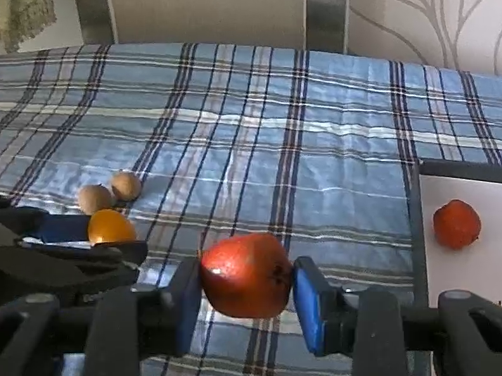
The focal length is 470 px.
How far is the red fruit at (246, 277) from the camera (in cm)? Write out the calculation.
True span ≈ 2.5 cm
Edges: (246, 233), (246, 318)
Span in the image = 318 - 233 = 85 px
Distance from the camera = focal length × true span / span in the image = 470 × 2.5 / 85 = 13.8 cm
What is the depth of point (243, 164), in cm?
40.6
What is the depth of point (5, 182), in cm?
39.7
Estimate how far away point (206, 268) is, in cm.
13.5
